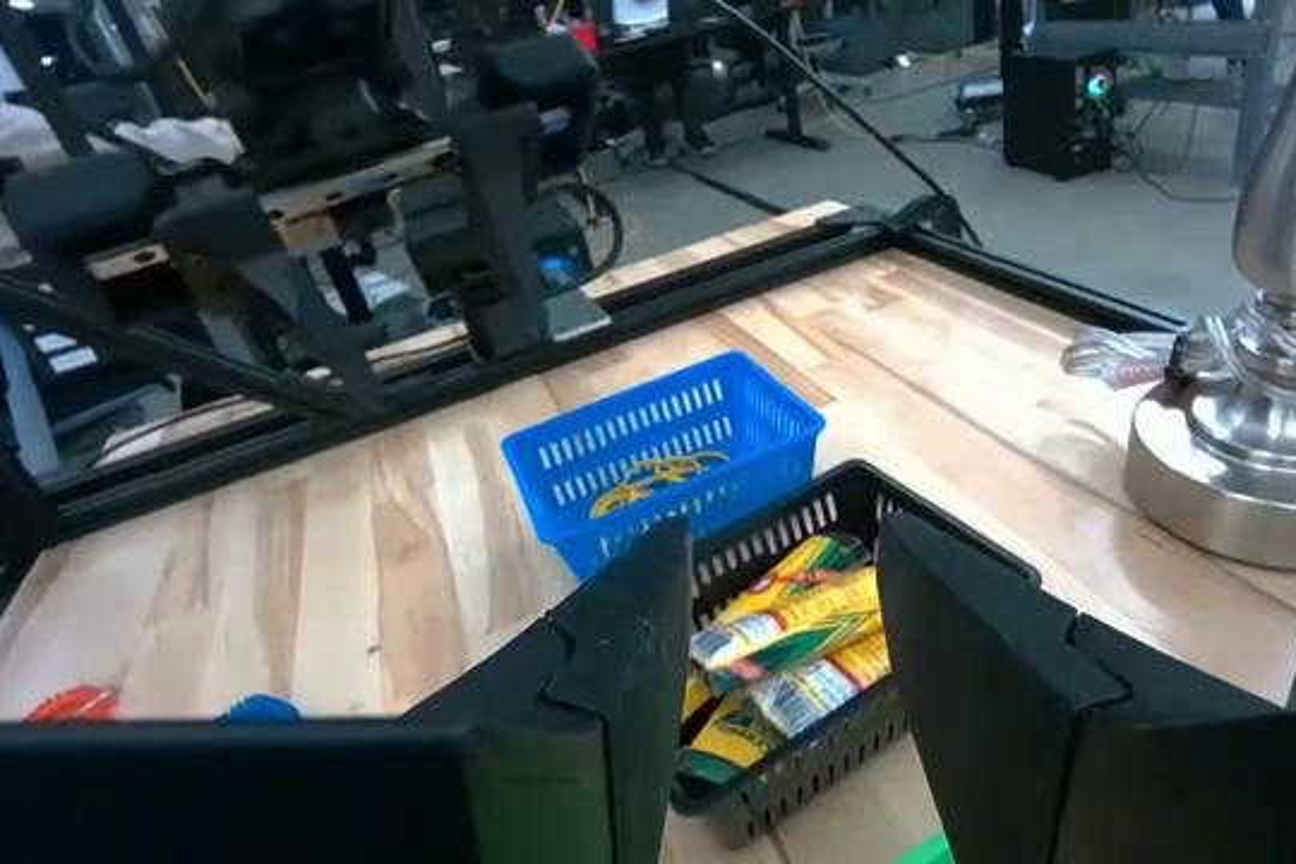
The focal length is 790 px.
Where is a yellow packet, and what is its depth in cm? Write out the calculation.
Location: (738, 740)
Edges: (694, 776), (759, 715)
Span in the image = √((759 − 694)² + (776 − 715)²) = 89 px
Actual span ≈ 3.2 cm
Distance from the camera = focal length × actual span / span in the image = 790 × 3.2 / 89 = 28.4 cm
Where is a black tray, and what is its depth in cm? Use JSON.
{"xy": [855, 495], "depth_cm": 36.6}
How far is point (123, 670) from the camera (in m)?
0.426
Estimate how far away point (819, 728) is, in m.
0.268
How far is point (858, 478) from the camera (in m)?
0.365
